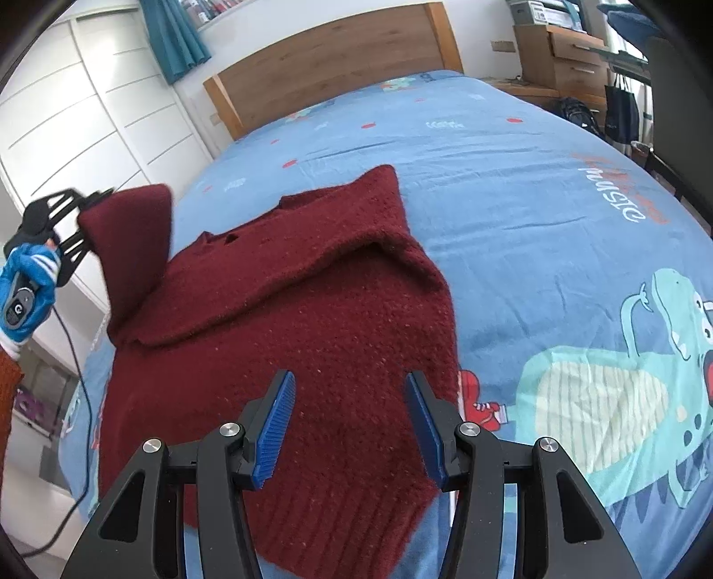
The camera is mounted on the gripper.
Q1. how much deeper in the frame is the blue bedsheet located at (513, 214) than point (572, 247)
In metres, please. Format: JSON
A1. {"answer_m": 0.055}

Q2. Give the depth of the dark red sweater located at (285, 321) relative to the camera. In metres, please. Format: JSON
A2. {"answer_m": 0.249}

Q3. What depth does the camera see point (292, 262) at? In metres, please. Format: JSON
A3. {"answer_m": 0.286}

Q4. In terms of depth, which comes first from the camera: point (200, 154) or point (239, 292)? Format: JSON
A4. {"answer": "point (239, 292)"}

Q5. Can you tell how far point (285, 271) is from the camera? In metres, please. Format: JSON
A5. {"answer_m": 0.275}

